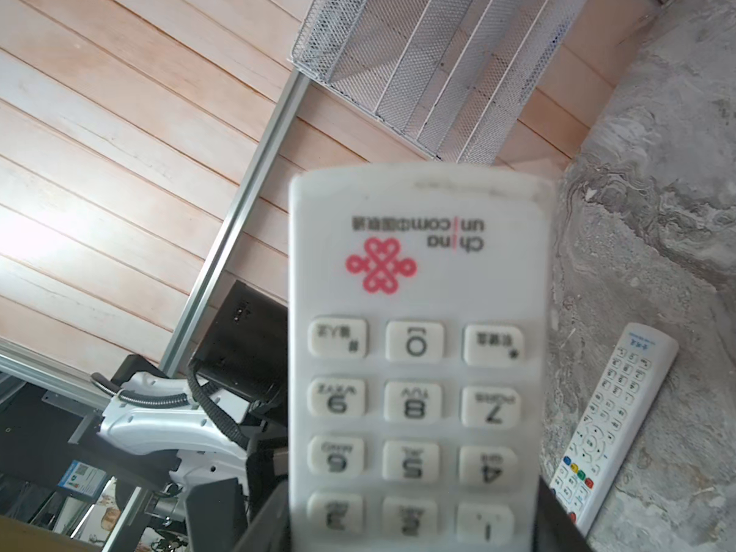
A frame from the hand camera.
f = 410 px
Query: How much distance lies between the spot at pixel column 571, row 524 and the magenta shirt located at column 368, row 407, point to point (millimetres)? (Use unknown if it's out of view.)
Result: unknown
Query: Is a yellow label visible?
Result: no
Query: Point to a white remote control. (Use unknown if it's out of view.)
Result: column 414, row 289
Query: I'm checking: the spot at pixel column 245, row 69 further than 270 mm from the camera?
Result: yes
